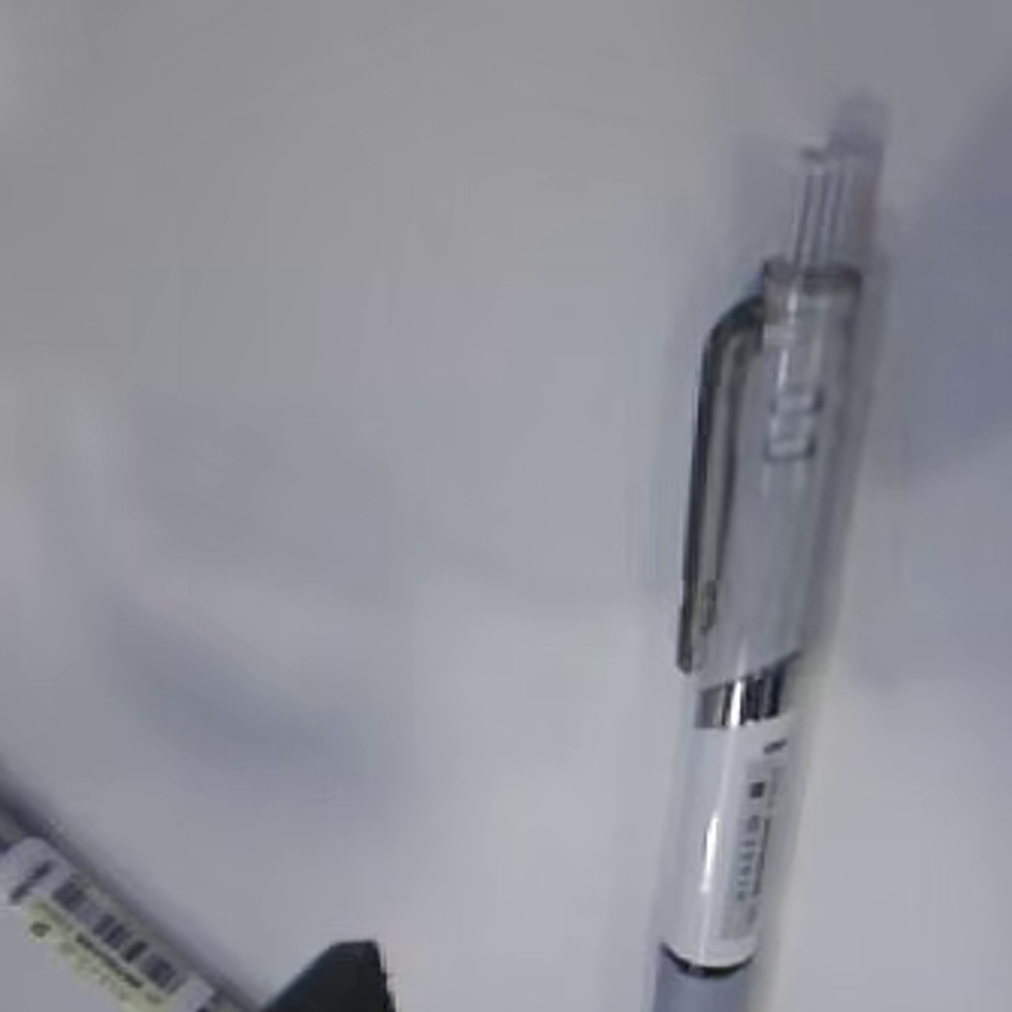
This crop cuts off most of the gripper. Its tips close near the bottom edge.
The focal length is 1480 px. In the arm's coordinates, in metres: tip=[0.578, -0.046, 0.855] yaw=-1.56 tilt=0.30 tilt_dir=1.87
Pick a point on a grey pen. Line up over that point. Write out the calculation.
Grey pen: pixel (765, 469)
Going straight down, the gripper lands at: (842, 644)
Gap right in the image ≈ -0.009 m
Gap up in the image ≈ 0.022 m
Image right, in the arm's axes = (cos(yaw), sin(yaw)) = (cos(-1.56), sin(-1.56)) = (0.011, -1.000)
Image up, in the arm's axes = (-sin(yaw), cos(yaw)) = (1.000, 0.011)
Move = gap right · image right + gap up · image up = -0.009 · (0.011, -1.000) + 0.022 · (1.000, 0.011) = (0.022, 0.009) m
Target = tip + move = (0.578, -0.046) + (0.022, 0.009) = (0.600, -0.037) m
Distance to move = √(0.022² + 0.009²) = 0.024 m
Already lined up (within 0.02 m)? 0.024 ≥ 0.02, so no
